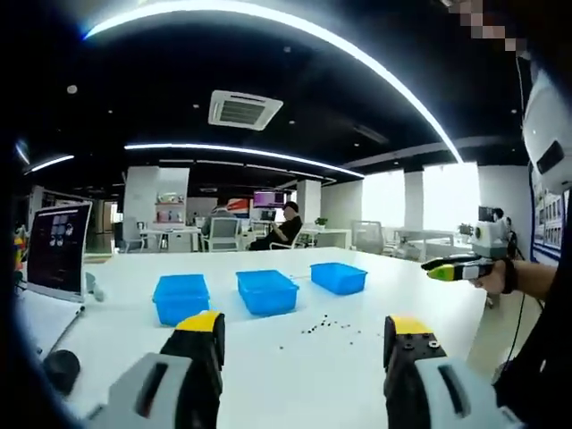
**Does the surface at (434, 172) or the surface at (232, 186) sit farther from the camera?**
surface at (232, 186)

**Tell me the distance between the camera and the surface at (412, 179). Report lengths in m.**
3.64

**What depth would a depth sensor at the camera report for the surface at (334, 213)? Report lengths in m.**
5.07

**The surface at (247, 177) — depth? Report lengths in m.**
4.69

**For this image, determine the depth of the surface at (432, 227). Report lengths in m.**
3.26

